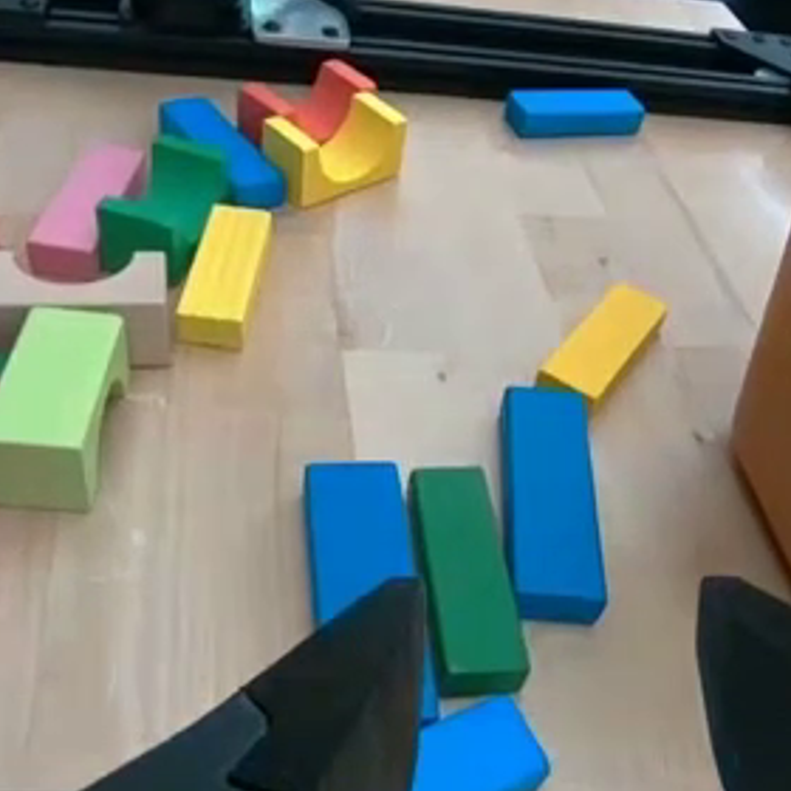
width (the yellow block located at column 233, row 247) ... 2.5 cm
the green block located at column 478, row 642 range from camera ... 25.2 cm
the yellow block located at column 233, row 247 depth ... 34.7 cm
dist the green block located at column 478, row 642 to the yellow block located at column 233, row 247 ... 18.6 cm
